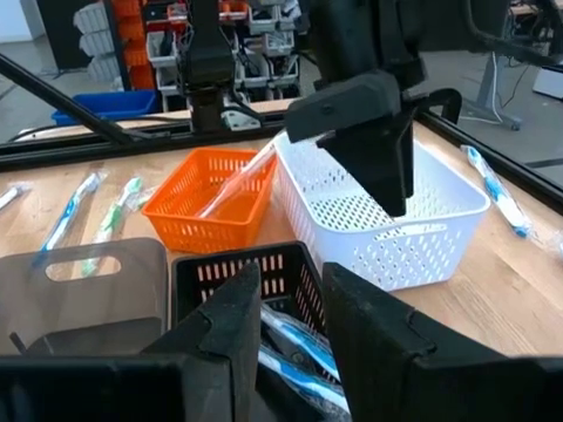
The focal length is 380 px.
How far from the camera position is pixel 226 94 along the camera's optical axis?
0.634 m

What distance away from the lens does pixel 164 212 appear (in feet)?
1.309

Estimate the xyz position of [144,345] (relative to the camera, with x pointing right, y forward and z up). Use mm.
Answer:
(-112, 301, -110)

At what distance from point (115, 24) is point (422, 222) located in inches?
97.09

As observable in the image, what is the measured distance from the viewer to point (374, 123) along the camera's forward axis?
223 millimetres

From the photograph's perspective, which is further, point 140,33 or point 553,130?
point 553,130

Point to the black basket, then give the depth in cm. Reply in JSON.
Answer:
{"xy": [280, 260], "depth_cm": 33.2}

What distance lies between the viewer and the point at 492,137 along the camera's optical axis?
8.700 ft

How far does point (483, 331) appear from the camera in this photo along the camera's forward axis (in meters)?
0.314

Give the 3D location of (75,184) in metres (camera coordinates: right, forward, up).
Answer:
(-0.296, 0.522, 0.038)

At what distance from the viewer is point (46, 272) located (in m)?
0.281

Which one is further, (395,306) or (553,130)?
(553,130)

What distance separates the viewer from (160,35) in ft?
6.675

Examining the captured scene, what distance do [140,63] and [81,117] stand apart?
2029 mm

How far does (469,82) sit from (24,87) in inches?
147.73

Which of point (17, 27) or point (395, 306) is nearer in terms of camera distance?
point (395, 306)

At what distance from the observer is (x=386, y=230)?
0.297 meters

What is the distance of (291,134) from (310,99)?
0.79 inches
